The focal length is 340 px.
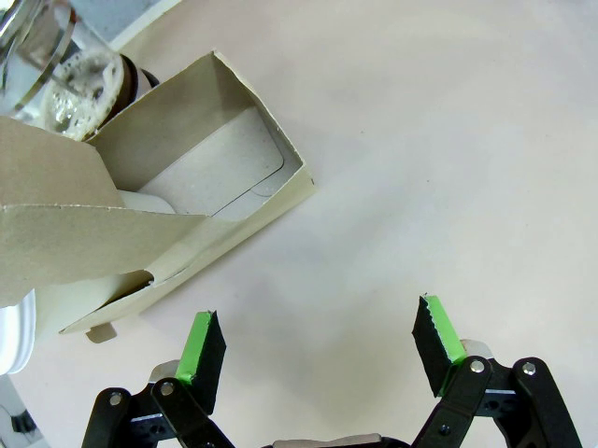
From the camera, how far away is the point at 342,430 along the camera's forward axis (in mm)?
231

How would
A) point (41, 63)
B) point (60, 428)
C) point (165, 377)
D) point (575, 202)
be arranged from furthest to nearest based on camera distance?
1. point (60, 428)
2. point (575, 202)
3. point (41, 63)
4. point (165, 377)

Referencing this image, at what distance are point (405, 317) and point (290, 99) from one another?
0.609 feet

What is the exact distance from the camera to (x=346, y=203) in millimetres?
241

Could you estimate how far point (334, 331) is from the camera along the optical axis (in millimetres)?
237

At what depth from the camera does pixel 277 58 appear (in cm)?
25.4

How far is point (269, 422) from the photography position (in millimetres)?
240

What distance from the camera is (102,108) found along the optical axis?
0.17m

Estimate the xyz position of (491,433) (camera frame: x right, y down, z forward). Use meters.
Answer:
(0.160, 0.171, 0.214)

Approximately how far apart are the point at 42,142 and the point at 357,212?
0.654ft

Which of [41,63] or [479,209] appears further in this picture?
[479,209]

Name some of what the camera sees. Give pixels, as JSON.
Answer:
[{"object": "glass jug", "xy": [51, 70]}]

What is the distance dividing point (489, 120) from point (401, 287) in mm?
148

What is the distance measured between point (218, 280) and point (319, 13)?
0.781 ft

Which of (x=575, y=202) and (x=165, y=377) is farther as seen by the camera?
(x=575, y=202)

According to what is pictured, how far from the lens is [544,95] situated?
0.22 m

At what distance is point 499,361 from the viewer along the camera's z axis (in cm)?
21.7

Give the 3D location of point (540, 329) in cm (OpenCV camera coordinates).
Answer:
(19.3, 8.1, 21.4)
